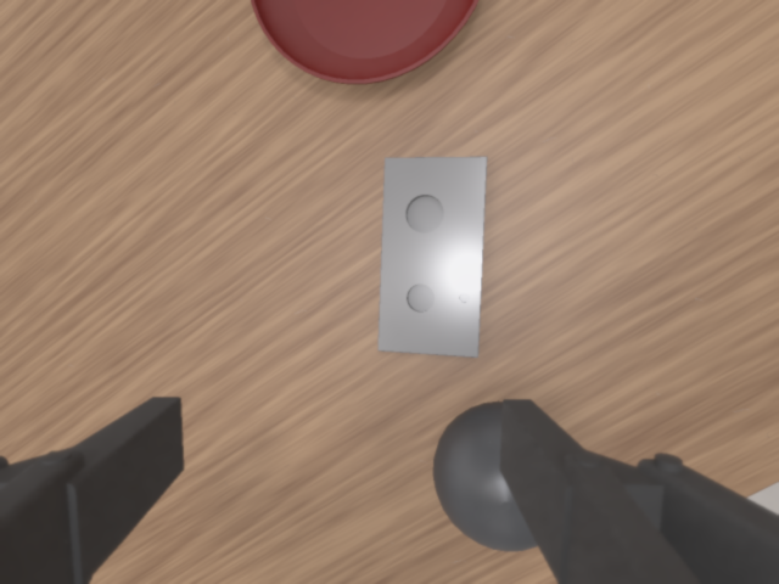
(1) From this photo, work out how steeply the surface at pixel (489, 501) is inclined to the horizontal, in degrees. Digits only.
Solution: 10
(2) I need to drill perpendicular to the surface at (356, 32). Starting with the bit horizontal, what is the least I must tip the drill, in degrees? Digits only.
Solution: 90
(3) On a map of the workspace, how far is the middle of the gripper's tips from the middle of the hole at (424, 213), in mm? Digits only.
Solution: 77
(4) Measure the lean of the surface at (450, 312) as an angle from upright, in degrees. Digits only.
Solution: 90
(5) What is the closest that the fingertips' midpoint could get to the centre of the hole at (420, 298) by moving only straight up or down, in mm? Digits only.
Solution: 32
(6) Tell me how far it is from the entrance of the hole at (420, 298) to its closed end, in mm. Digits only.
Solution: 5
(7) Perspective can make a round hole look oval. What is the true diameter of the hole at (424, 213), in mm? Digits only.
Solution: 20
